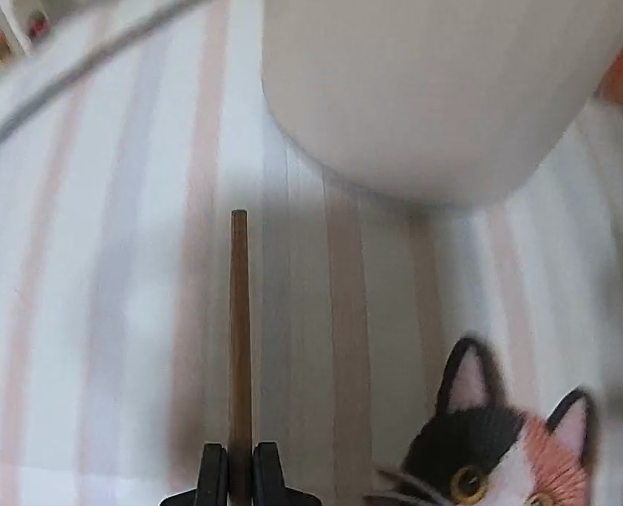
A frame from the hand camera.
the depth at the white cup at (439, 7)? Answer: Around 11.1 cm
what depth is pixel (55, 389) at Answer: Around 15.2 cm
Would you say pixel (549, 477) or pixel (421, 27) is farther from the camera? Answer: Pixel (549, 477)
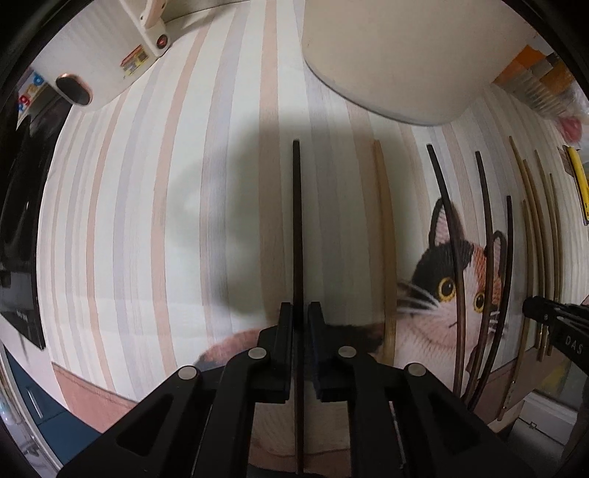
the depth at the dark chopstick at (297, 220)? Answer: Around 12.6 cm
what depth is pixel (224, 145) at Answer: Around 12.7 cm
